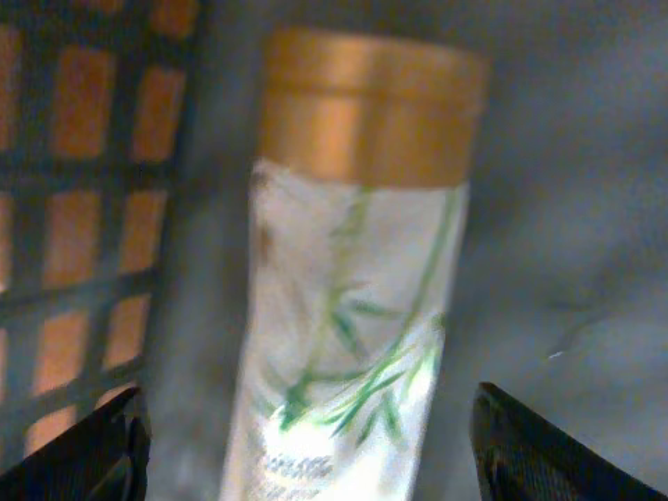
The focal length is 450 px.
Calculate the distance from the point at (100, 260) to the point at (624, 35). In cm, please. 15.1 centimeters
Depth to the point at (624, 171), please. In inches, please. 4.2 inches
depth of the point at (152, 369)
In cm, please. 17.5 centimeters
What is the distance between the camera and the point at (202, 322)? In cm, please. 16.5 centimeters
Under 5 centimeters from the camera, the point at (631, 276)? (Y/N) N
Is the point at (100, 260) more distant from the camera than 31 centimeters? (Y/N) N
